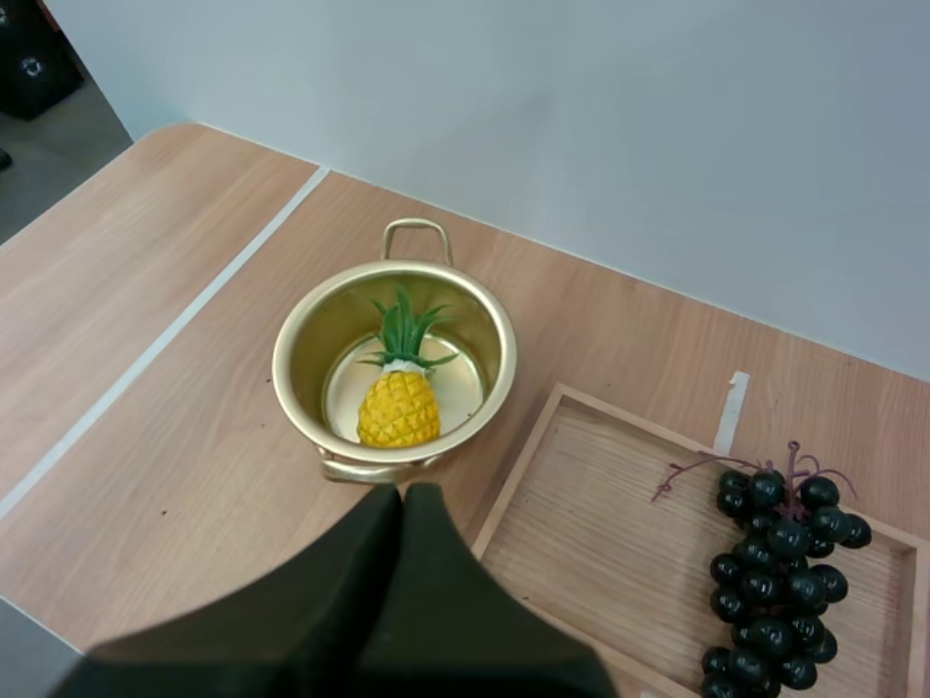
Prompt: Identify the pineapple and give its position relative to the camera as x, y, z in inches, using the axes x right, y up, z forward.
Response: (-1.8, -1.6, 14.7)

